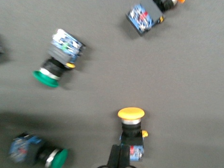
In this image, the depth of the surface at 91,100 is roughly 0.295 m.
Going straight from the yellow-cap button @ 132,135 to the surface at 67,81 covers 0.130 m.
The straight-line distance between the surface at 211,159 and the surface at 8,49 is 0.369 m.
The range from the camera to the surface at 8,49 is 0.297 m.
